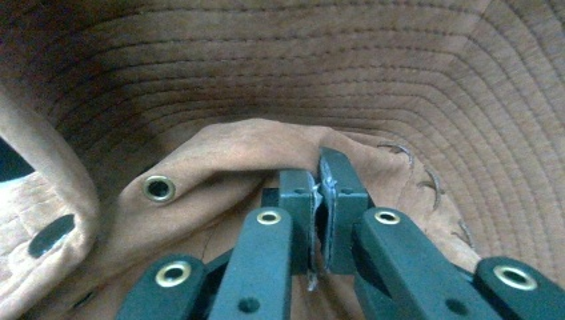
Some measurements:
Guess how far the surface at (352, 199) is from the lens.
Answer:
7.9 cm.
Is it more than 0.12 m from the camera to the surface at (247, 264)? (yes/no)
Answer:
No.
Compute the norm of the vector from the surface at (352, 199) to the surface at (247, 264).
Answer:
3.5 cm.
